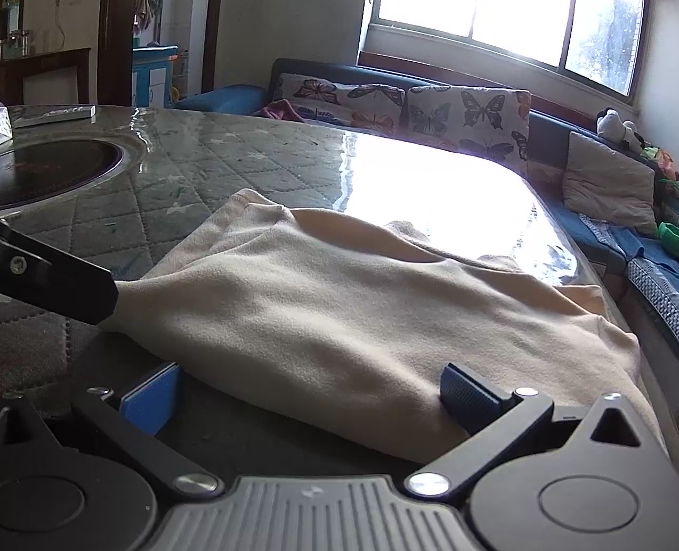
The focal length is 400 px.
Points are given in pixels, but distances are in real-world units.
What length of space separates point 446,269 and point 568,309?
8.2cm

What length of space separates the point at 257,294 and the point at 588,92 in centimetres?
282.8

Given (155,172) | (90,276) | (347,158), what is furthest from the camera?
(347,158)

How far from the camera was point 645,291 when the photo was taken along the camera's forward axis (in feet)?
3.668

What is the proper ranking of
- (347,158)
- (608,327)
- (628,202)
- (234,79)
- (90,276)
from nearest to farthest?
1. (90,276)
2. (608,327)
3. (347,158)
4. (628,202)
5. (234,79)

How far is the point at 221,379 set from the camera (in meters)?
0.141

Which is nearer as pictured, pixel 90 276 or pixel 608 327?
pixel 90 276

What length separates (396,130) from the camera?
5.492ft

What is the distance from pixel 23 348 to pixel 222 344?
0.342 ft

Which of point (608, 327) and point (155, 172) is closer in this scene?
point (608, 327)

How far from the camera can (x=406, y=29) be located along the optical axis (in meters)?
2.123

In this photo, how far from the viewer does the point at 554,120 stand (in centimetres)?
166.1

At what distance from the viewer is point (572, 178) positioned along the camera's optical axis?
1.655 meters

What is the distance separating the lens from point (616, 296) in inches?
50.87

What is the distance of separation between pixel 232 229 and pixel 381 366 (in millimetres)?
123

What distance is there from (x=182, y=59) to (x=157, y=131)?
3611mm

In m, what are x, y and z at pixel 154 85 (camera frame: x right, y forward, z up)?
(-1.501, 2.733, 1.576)

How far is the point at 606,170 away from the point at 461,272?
1.912 metres

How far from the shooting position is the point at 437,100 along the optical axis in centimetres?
161.1

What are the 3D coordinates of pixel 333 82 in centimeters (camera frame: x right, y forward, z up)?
(-1.8, 166.8, 88.7)

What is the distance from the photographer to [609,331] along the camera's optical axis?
19.0cm

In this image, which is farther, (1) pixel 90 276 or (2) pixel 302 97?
(2) pixel 302 97

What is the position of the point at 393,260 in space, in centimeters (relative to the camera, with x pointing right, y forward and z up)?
(3.0, 21.8, 0.8)
